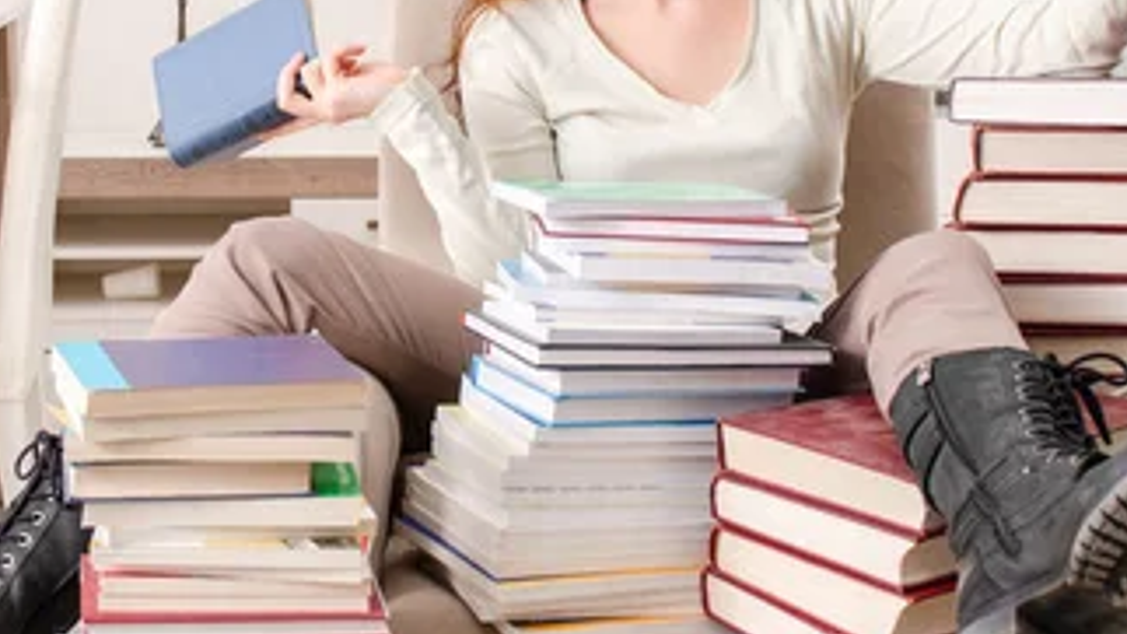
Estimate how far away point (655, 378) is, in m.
1.589
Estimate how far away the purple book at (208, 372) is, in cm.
148.4
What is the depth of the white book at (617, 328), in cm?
156.4
